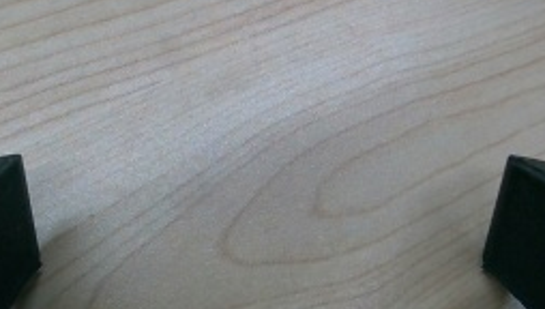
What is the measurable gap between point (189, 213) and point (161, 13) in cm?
6.4

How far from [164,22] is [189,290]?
0.08m

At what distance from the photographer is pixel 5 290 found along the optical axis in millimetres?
78

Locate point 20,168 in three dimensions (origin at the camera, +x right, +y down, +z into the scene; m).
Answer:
(-0.047, 0.003, 0.083)

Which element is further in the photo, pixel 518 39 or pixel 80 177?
pixel 518 39

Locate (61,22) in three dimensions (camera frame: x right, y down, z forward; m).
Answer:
(-0.064, -0.040, 0.138)

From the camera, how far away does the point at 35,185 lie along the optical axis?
0.12 m

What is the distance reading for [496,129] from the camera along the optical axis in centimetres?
14.8

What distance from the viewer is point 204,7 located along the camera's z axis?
0.15m

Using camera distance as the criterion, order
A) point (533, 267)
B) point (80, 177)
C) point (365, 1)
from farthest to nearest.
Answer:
point (365, 1)
point (80, 177)
point (533, 267)

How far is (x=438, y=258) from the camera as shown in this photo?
13.1 centimetres

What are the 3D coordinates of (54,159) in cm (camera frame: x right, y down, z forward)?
(-6.0, 0.1, 12.4)

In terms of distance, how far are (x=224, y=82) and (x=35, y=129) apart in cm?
5.6

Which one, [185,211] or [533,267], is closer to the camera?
[533,267]

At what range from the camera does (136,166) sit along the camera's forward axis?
0.416 feet

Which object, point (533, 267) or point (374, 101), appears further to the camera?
point (374, 101)

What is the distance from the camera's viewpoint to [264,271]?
0.12 metres

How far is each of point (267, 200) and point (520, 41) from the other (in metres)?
0.10

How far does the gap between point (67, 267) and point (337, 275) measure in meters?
0.07

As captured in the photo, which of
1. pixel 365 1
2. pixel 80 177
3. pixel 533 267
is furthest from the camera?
pixel 365 1

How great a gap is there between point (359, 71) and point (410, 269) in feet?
0.20

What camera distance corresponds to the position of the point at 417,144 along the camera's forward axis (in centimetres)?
14.2

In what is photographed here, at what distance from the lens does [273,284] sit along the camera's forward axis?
0.12 meters
